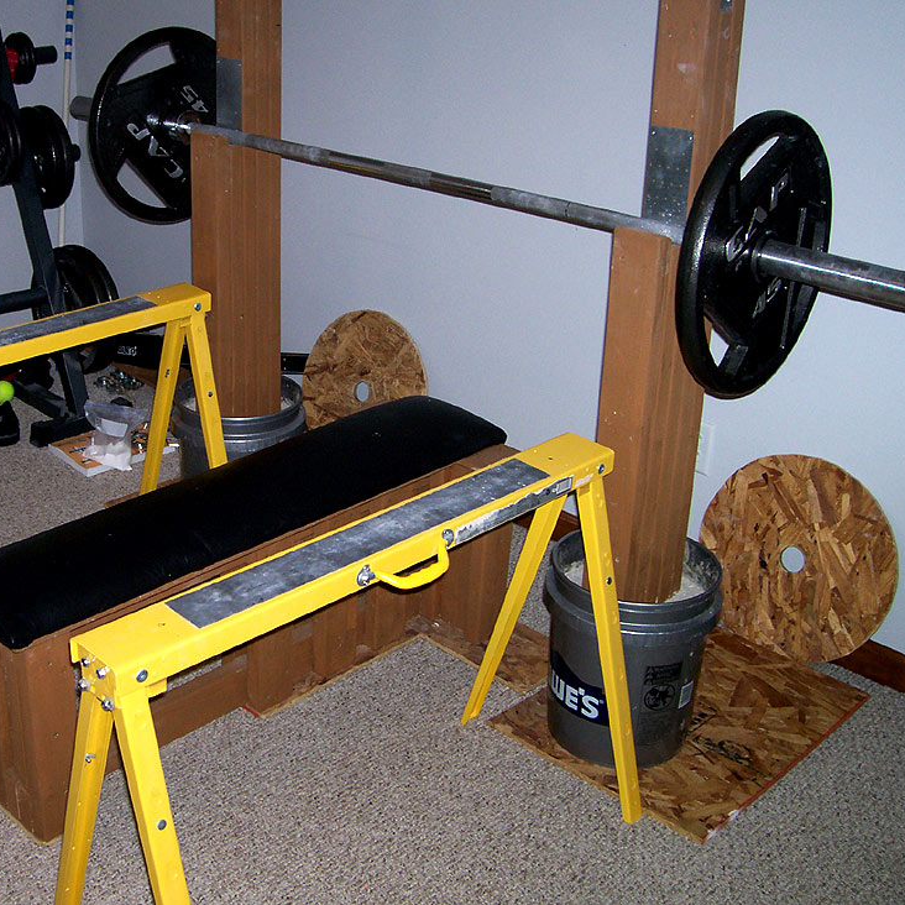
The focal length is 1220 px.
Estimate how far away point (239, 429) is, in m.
3.191
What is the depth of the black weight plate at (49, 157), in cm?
377.1
